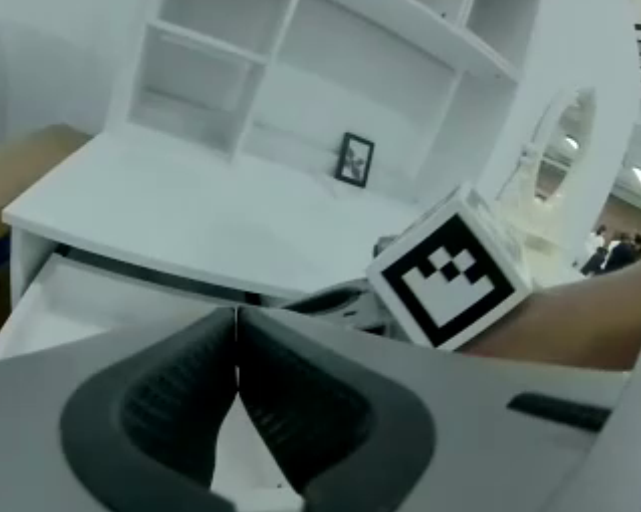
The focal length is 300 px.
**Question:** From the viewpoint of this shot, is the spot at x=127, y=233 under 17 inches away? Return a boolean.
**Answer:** True

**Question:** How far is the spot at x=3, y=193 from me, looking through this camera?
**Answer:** 313 millimetres.

